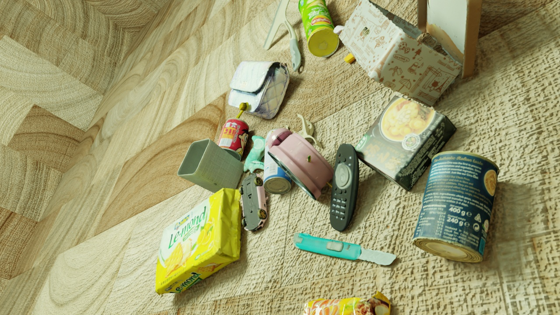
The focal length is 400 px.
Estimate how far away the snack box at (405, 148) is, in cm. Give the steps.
Edges: (432, 107), (381, 174)
Actual size ~ 12.7 cm
Size in pixels = sqrt((432 - 381)**2 + (174 - 107)**2) = 84 px
Distance from the camera = focal length * actual size / size in pixels = 400 * 12.7 / 84 = 60.5 cm
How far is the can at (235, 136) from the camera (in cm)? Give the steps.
Edges: (241, 120), (230, 153)
Actual size ~ 8.6 cm
Size in pixels = sqrt((241 - 230)**2 + (153 - 120)**2) = 35 px
Distance from the camera = focal length * actual size / size in pixels = 400 * 8.6 / 35 = 98.3 cm
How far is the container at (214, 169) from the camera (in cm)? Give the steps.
Edges: (185, 154), (240, 180)
Actual size ~ 13.8 cm
Size in pixels = sqrt((240 - 185)**2 + (180 - 154)**2) = 61 px
Distance from the camera = focal length * actual size / size in pixels = 400 * 13.8 / 61 = 90.5 cm
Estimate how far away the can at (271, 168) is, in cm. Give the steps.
Edges: (267, 132), (284, 193)
Actual size ~ 12.7 cm
Size in pixels = sqrt((284 - 267)**2 + (193 - 132)**2) = 63 px
Distance from the camera = focal length * actual size / size in pixels = 400 * 12.7 / 63 = 80.6 cm
